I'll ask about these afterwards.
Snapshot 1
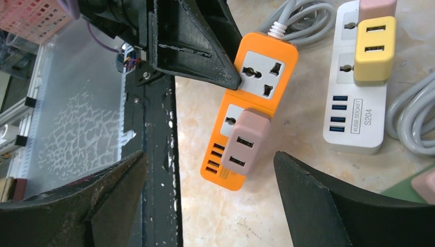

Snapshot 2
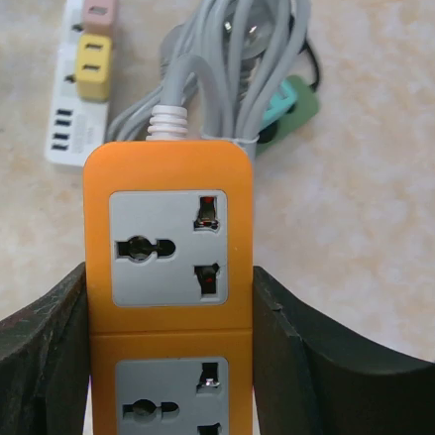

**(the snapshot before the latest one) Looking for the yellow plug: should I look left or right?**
right

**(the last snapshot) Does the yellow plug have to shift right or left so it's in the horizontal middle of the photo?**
right

